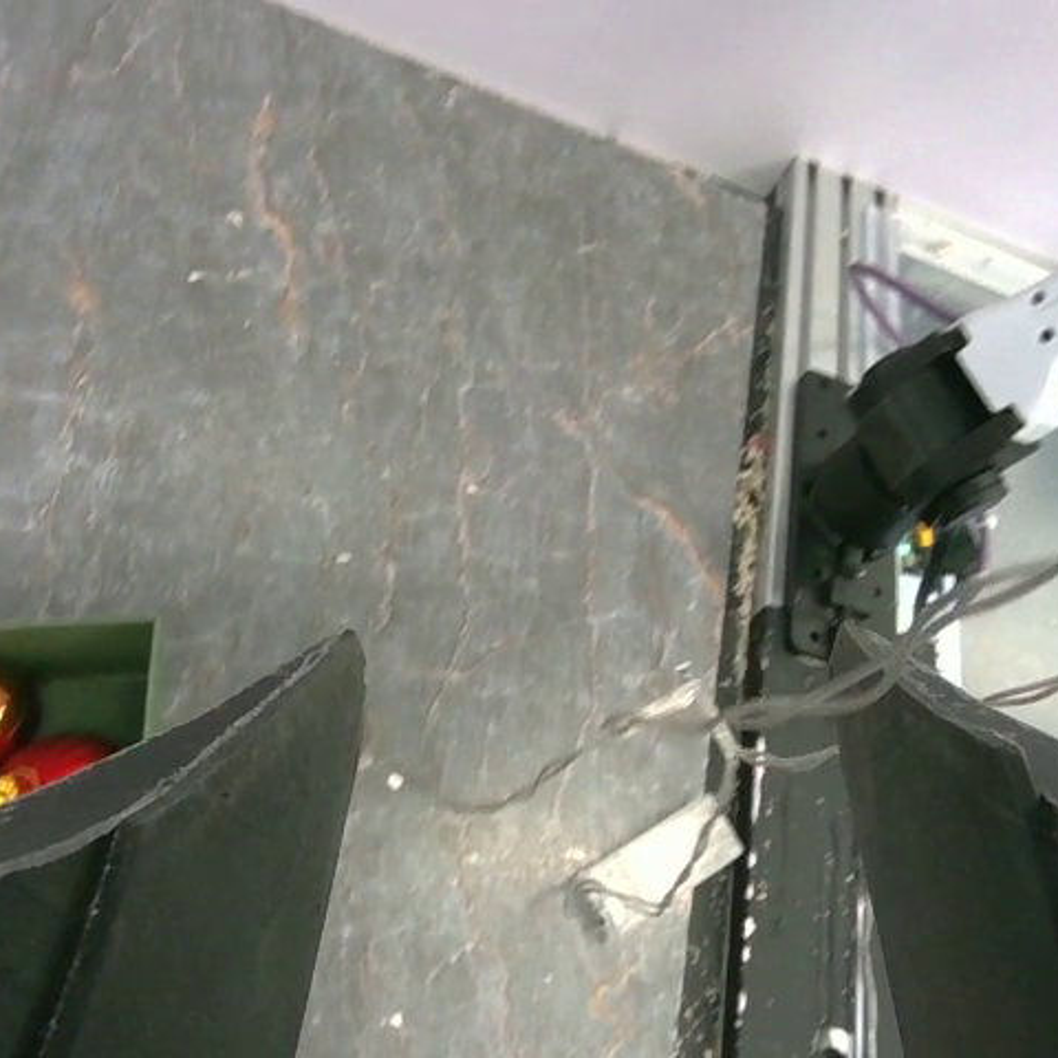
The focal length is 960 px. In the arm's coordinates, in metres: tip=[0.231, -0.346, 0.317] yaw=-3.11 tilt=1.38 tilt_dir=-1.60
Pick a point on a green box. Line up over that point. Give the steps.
Green box: pixel (84, 662)
Spot straight below the gripper: (389, 897)
Error right in the image ≈ -0.133 m
Error up in the image ≈ 0.081 m
Image right, in the arm's axes = (cos(yaw), sin(yaw)) = (cos(-3.11), sin(-3.11)) = (-1.000, -0.032)
Image up, in the arm's axes = (-sin(yaw), cos(yaw)) = (0.032, -1.000)
Move = error right * image right + error up * image up = -0.133 * (-1.000, -0.032) + 0.081 * (0.032, -1.000) = (0.136, -0.077) m
Goal = tip + move = (0.231, -0.346) + (0.136, -0.077) = (0.367, -0.423) m
Distance to move = sqrt(0.136^2 + (-0.077)^2) = 0.156 m
Lined up before the move (within 0.02 m)? 0.156 >= 0.02, so no
